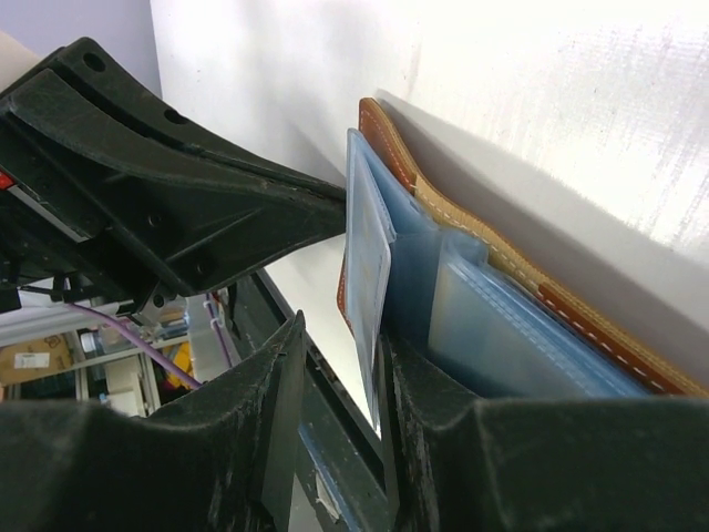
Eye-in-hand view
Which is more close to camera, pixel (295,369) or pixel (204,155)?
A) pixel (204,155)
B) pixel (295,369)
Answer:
B
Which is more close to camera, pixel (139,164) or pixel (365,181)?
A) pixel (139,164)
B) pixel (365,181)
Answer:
B
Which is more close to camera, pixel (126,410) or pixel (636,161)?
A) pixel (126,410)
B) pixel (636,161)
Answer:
B
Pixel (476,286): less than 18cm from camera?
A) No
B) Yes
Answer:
B
